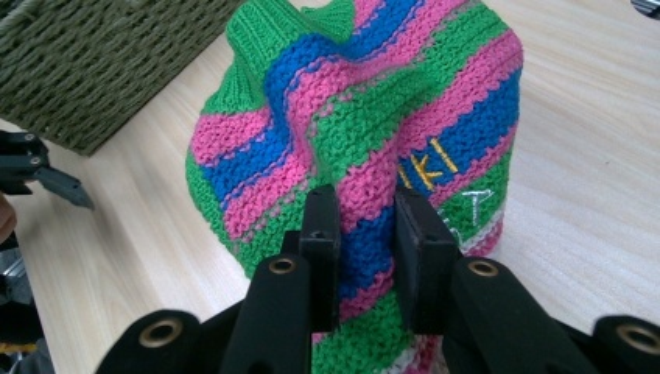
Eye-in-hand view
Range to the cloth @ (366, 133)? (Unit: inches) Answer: I'd estimate 3.4 in.
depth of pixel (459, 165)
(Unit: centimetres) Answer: It's 10.5 cm away.
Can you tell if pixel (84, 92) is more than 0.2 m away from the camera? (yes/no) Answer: Yes.
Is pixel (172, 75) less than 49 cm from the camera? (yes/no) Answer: Yes.
